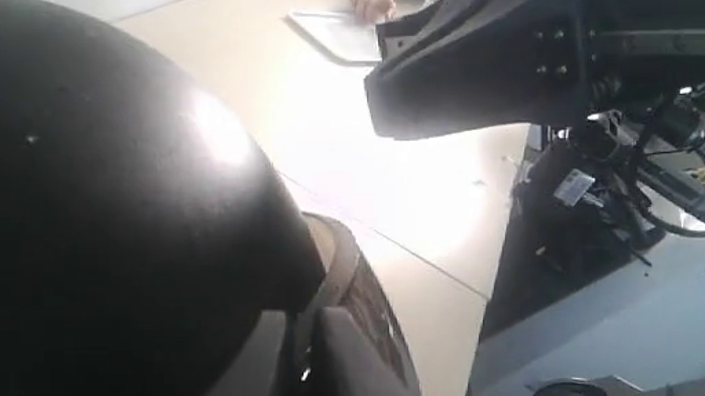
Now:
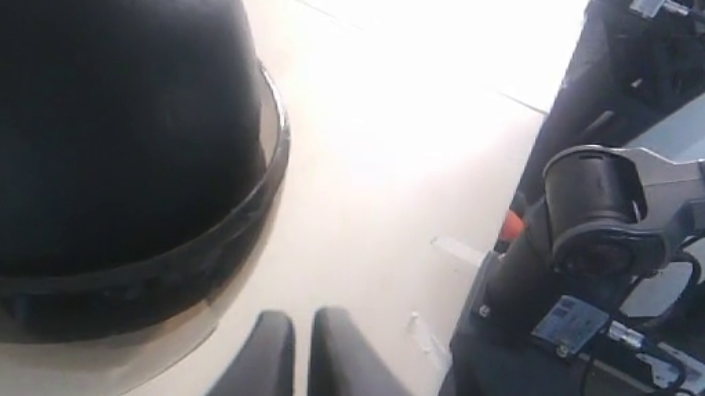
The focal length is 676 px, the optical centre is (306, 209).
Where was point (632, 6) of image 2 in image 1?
[555, 194]
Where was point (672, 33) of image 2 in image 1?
[587, 221]
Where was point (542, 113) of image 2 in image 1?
[484, 297]
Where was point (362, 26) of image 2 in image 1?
[314, 190]
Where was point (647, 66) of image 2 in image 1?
[559, 244]
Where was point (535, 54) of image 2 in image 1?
[473, 233]
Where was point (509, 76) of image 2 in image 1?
[452, 254]
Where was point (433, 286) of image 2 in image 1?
out of view
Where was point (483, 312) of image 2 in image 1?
out of view
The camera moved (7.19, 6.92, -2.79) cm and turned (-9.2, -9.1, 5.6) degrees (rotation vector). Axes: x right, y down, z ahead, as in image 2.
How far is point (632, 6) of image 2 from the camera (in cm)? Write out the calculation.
Same point in image 1: (555, 194)
Lens distortion: small
With the camera's turn undone = (555, 194) rotated by (9.2, 9.1, -5.6) degrees = (684, 46)
Parallax in x = 684 − 632 = 52 px
Pixels from centre = 684 − 306 = 378 px
Depth = (focal length × move right − pixels from centre × move ahead) / parallax = (676 × 7.19 − 378 × (-2.79)) / 52 = (4860.44 − (-1054.62)) / 52 = 5915.06 / 52 = 113.8 cm
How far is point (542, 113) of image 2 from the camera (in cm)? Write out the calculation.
Same point in image 1: (484, 297)
Lens distortion: small
With the camera's turn undone = (484, 297) rotated by (9.2, 9.1, -5.6) degrees = (606, 166)
Parallax in x = 606 − 542 = 64 px
Pixels from centre = 606 − 306 = 300 px
Depth = (focal length × move right − pixels from centre × move ahead) / parallax = (676 × 7.19 − 300 × (-2.79)) / 64 = (4860.44 − (-837)) / 64 = 5697.44 / 64 = 89.0 cm
